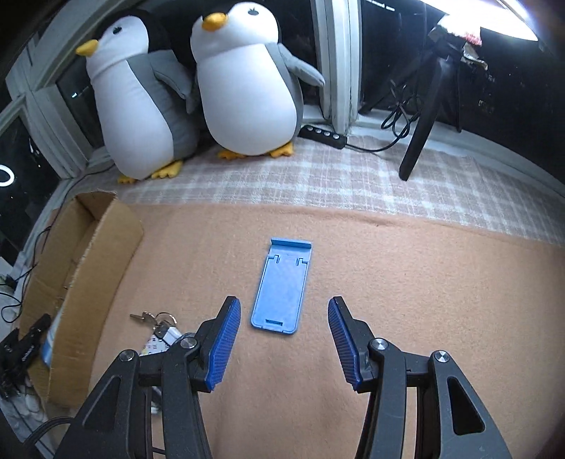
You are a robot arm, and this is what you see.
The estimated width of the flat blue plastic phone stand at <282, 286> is 4 centimetres.
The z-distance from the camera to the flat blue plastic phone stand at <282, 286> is 17 centimetres.
